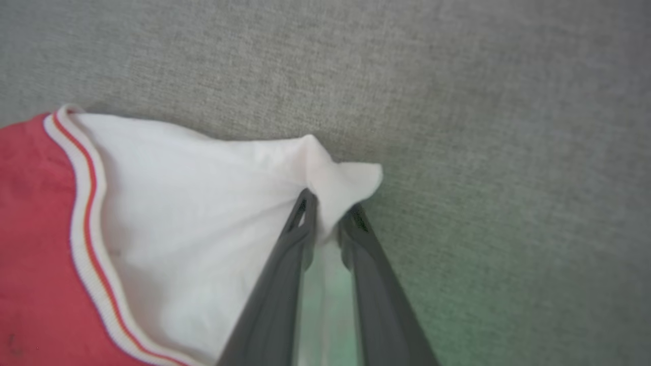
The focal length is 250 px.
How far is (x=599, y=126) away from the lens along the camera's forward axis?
0.079m

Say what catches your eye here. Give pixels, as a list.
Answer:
- white sleeve (193, 203)
